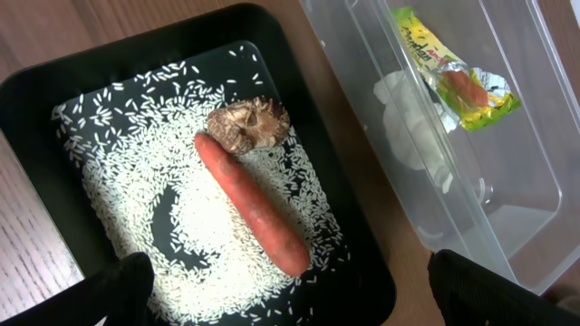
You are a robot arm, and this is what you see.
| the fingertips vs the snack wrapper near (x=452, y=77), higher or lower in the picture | lower |
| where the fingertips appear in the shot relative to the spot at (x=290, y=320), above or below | above |
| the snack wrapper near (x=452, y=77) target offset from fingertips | 0.133m right; 0.030m up; 0.178m forward |
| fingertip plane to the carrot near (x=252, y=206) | 0.115m |
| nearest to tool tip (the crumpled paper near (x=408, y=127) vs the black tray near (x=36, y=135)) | the crumpled paper |
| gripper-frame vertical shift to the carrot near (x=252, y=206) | 0.054m down |
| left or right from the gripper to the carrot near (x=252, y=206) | left |
